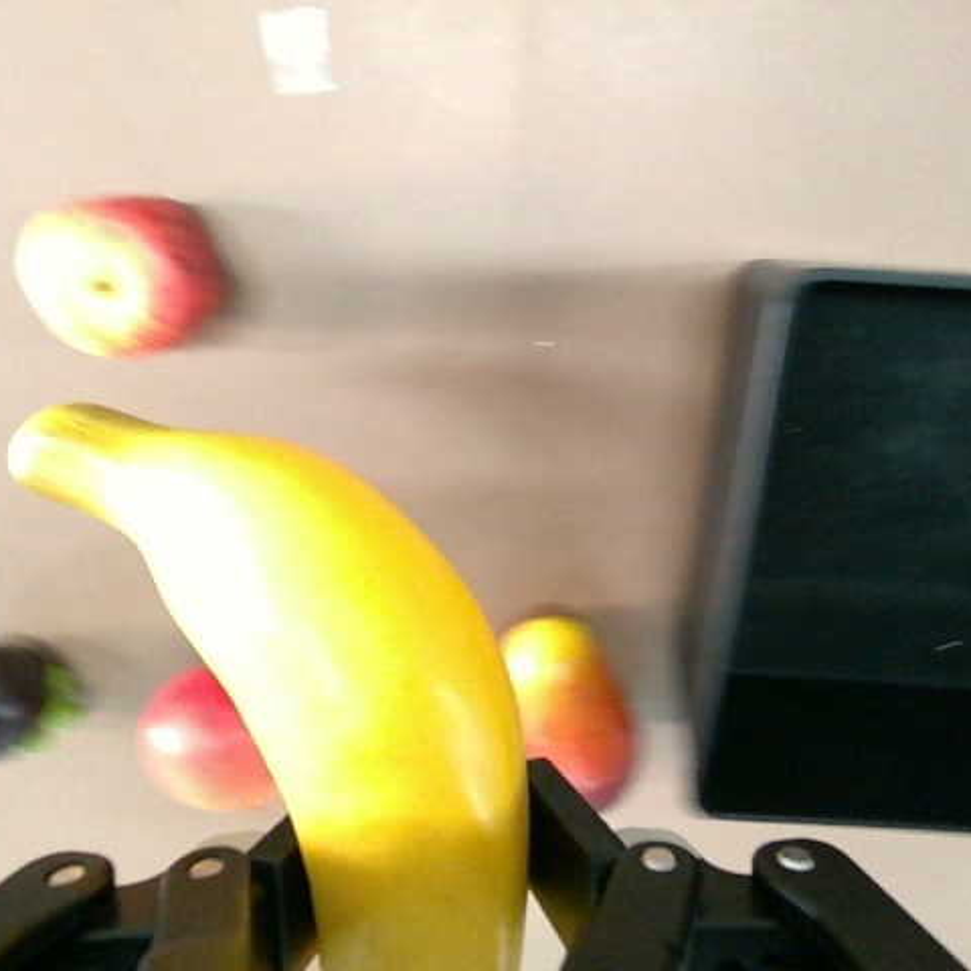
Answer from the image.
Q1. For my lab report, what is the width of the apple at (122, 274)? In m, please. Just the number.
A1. 0.076

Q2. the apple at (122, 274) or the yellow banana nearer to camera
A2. yellow banana

